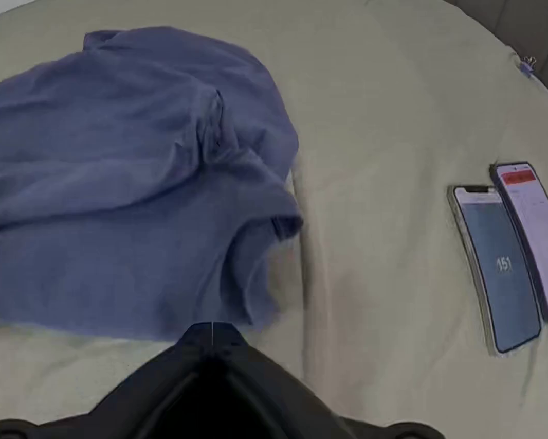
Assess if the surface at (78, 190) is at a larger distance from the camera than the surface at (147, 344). Yes.
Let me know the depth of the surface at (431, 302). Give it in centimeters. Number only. 18.3
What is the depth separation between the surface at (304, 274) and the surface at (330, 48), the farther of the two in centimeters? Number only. 14.5
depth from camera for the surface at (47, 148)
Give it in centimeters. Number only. 19.8
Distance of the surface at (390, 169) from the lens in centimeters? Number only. 23.4
